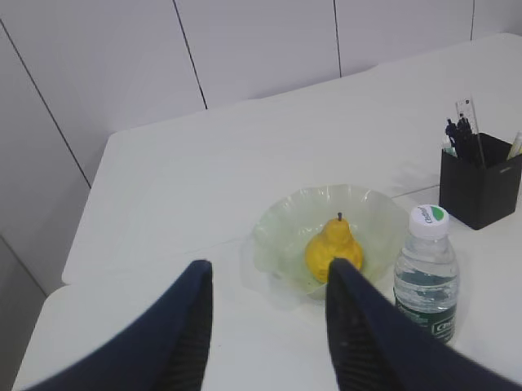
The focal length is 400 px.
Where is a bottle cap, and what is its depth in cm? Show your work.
Location: (428, 219)
Edge pixels: (427, 239), (431, 204)
Size in pixels = sqrt((431 - 427)^2 + (239 - 204)^2) = 35 px
Actual size ≈ 3.3 cm
Distance = focal length * actual size / size in pixels = 400 * 3.3 / 35 = 37.7 cm
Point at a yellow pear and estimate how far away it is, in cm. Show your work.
Location: (334, 242)
Edge pixels: (307, 263), (353, 238)
Size in pixels = sqrt((353 - 307)^2 + (263 - 238)^2) = 52 px
Actual size ≈ 6.9 cm
Distance = focal length * actual size / size in pixels = 400 * 6.9 / 52 = 53.1 cm
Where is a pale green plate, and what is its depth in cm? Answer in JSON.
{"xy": [289, 224], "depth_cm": 62.5}
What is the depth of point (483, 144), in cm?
58.5
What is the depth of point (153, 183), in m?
0.876
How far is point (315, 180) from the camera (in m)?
0.761
